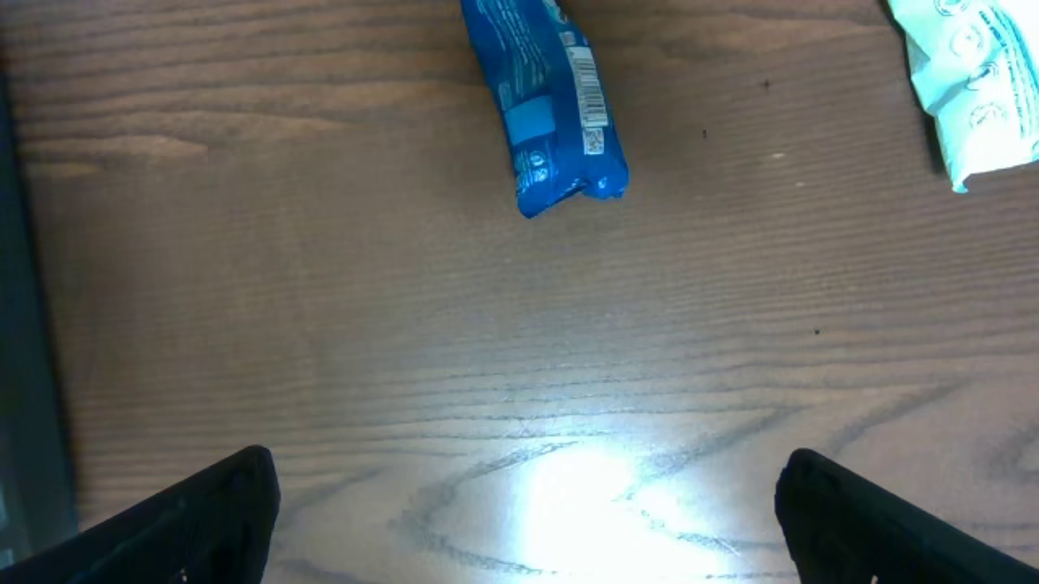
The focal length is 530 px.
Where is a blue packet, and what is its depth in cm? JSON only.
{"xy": [531, 47], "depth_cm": 23.2}
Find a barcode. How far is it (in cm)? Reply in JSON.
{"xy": [582, 64], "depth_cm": 23.2}
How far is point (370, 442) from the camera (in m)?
0.283
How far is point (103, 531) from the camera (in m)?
0.065
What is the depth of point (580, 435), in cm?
27.7
